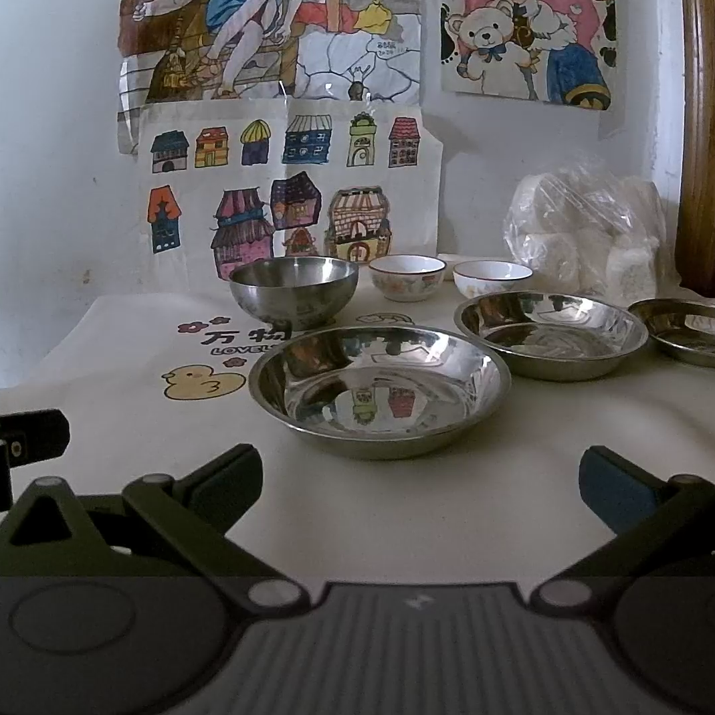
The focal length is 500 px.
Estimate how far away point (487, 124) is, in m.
0.589
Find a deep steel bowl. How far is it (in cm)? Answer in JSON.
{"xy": [295, 289], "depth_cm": 41.3}
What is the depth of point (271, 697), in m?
0.036
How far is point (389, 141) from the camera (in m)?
0.568
